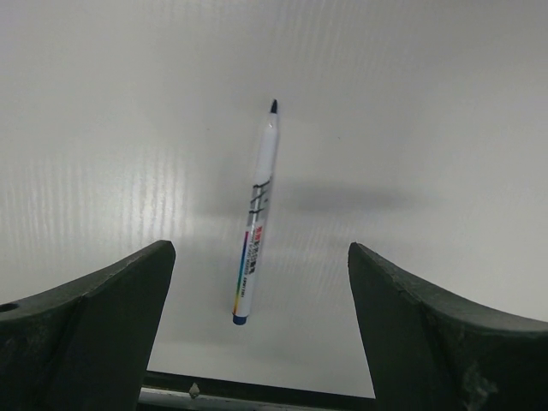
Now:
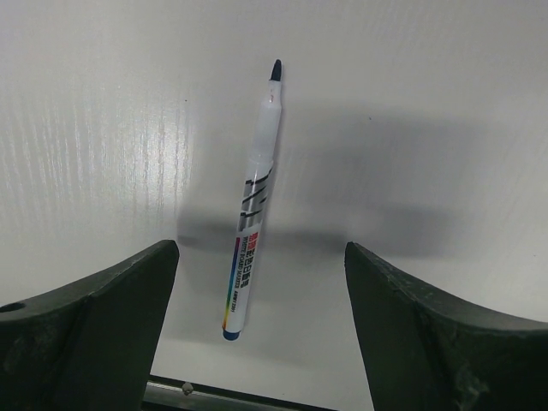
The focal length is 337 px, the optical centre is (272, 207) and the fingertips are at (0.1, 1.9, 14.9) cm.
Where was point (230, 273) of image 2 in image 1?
[240, 262]
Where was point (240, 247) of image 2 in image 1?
[248, 238]
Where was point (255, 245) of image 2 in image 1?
[260, 237]
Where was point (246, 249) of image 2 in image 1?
[253, 240]
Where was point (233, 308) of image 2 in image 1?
[242, 293]
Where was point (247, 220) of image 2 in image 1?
[253, 216]
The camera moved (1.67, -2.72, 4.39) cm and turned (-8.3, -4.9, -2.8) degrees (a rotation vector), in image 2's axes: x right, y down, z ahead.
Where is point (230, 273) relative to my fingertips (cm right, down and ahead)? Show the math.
Same point in image 1: (240, 262)
Lens distortion: small
Without the rotation = (240, 262) rotated by (8.3, 4.9, 2.8) degrees = (268, 212)
Shift in y = 212 - 273 = -61 px
Pixels from centre = 212 - 207 = 5 px
Depth = (focal length × move down - pixels from centre × move ahead) / shift = (337 × (-2.72) - 5 × 4.39) / (-61) = (-916.64 - 21.95) / (-61) = -938.59 / (-61) = 15.4 cm
Right of the camera = (x - centre x) × depth / focal length = (230 - 272) × 15.4 / 337 = -1.9 cm
Down from the camera = (y - centre y) × depth / focal length = (273 - 207) × 15.4 / 337 = 3.0 cm
From the fingertips = (right, down, depth) - fingertips = (-1.9, 3.0, 15.4) - (0.1, 1.9, 14.9) = (-2.0, 1.1, 0.5) cm
Between the fingers? maybe
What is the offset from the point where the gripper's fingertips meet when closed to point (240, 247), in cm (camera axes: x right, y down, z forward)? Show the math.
Same point in image 1: (248, 238)
Lens distortion: small
Without the rotation = (248, 238) rotated by (8.3, 4.9, 2.8) degrees = (277, 189)
Shift in y = 189 - 247 = -58 px
Pixels from centre = 189 - 207 = -18 px
Depth = (focal length × move down - pixels from centre × move ahead) / shift = (337 × (-2.72) - (-18) × 4.39) / (-58) = (-916.64 - (-79.02)) / (-58) = -837.62 / (-58) = 14.4 cm
Right of the camera = (x - centre x) × depth / focal length = (240 - 272) × 14.4 / 337 = -1.4 cm
Down from the camera = (y - centre y) × depth / focal length = (247 - 207) × 14.4 / 337 = 1.7 cm
From the fingertips = (right, down, depth) - fingertips = (-1.4, 1.7, 14.4) - (0.1, 1.9, 14.9) = (-1.5, -0.2, -0.5) cm
Between the fingers? yes
